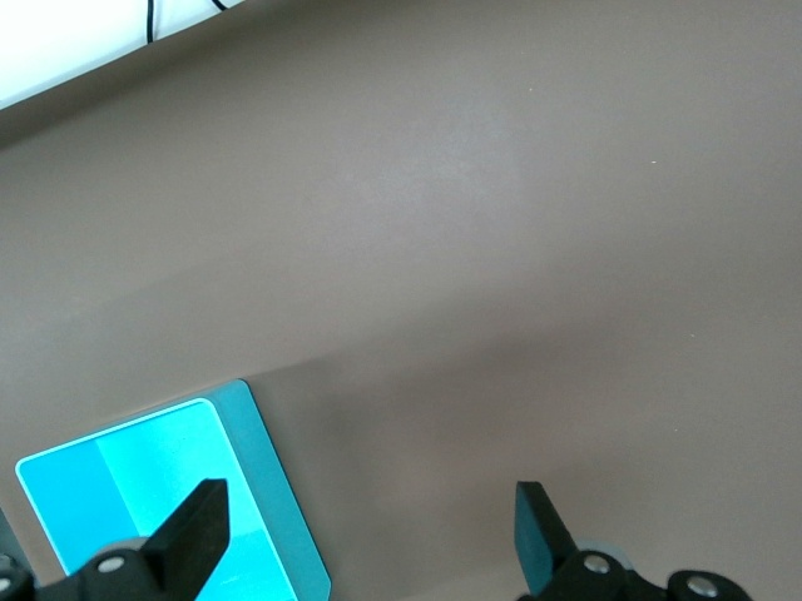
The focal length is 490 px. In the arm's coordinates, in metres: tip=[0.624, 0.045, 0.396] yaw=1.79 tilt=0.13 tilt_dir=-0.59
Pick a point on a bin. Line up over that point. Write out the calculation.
Bin: pixel (265, 465)
Where the gripper would land: (430, 296)
Offset right in the picture ≈ -0.191 m
Offset up in the picture ≈ -0.188 m
Picture right, in the arm's axes = (cos(yaw), sin(yaw)) = (cos(1.79), sin(1.79)) = (-0.217, 0.976)
Picture up, in the arm's axes = (-sin(yaw), cos(yaw)) = (-0.976, -0.217)
Move = offset right × picture right + offset up × picture up = -0.191 × (-0.217, 0.976) + (-0.188) × (-0.976, -0.217) = (0.225, -0.146) m
Target = tip + move = (0.624, 0.045) + (0.225, -0.146) = (0.849, -0.101) m
Distance to move = √(0.225² + (-0.146)²) = 0.268 m
Lined up before the move (within 0.02 m)? 0.268 ≥ 0.02, so no
